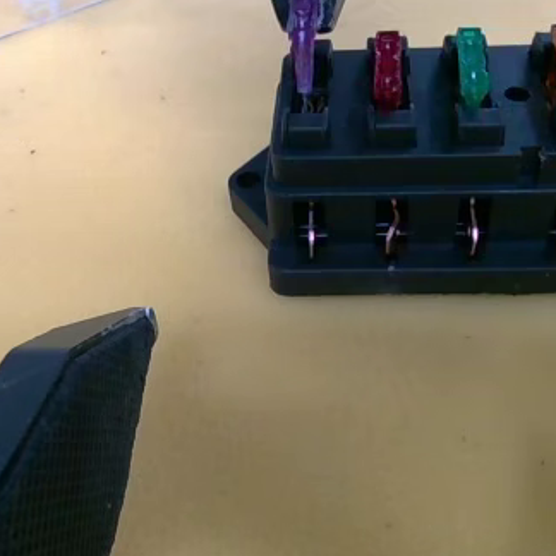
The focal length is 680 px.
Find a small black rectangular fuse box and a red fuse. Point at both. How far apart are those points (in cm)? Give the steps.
Small black rectangular fuse box: at (529, 191), depth ≈ 11.9 cm
Red fuse: at (386, 42), depth ≈ 12.6 cm
Gap in the image plane ≈ 3.8 cm
Depth gap = 12.6 - 11.9 = 0.7 cm
Straight-line distance = √(gap in the image plane² + depth gap²) = √(3.8² + 0.7²) = 3.9 cm
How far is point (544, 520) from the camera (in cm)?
10.0
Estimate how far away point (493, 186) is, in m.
0.120
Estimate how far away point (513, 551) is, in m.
0.098
